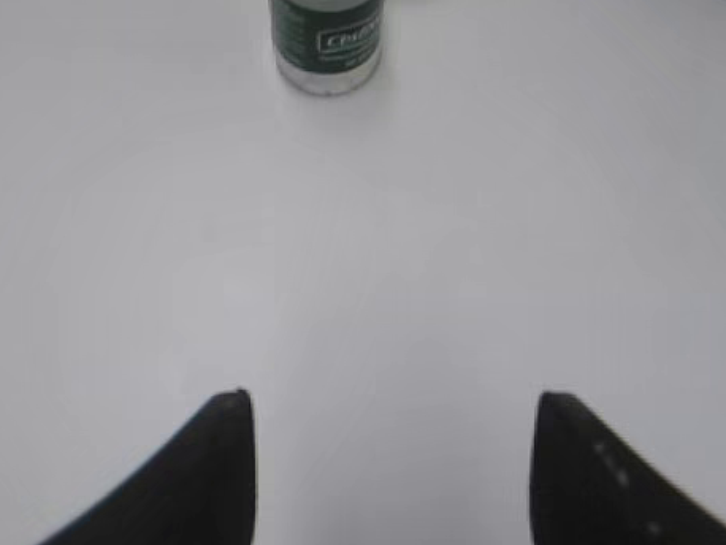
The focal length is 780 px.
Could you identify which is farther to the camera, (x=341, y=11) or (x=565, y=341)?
(x=565, y=341)

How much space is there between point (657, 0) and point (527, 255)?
18.8 cm

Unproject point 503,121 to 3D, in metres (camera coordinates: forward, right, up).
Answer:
(0.430, 0.078, 0.084)

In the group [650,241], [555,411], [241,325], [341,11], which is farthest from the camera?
[650,241]

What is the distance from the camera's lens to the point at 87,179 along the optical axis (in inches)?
15.92

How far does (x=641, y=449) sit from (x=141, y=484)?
0.333 m

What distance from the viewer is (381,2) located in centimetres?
37.4

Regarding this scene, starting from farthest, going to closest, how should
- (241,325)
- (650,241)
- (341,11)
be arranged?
1. (650,241)
2. (241,325)
3. (341,11)

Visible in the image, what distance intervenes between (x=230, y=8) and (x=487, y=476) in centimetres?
28.9

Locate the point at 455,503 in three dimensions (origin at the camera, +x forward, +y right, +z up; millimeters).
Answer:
(364, 43, -106)

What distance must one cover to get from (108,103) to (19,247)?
0.090 metres

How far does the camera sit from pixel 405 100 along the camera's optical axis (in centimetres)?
43.0

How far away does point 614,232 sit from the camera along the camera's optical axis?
413mm

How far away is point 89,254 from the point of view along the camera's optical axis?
15.42 inches

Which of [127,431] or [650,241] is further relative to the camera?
[650,241]

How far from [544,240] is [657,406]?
0.324ft

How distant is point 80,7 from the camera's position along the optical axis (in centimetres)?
43.6

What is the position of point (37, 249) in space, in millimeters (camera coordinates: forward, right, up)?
(391, -161, 12)

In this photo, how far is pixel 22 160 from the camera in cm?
40.5

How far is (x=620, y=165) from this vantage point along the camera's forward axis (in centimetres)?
42.6

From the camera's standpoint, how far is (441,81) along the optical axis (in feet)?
1.429

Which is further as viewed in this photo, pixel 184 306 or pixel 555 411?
pixel 184 306

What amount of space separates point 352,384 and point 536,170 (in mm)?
154
